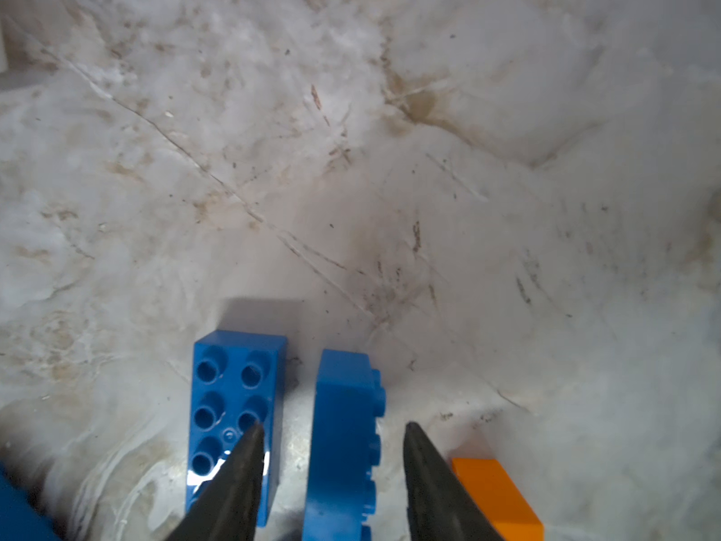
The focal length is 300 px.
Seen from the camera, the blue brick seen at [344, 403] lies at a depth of 3.9 in.
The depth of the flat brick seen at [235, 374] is 4.3 in.
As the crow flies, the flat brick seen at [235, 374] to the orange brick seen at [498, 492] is 4.1 in.
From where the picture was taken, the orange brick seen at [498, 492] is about 4.5 in away.
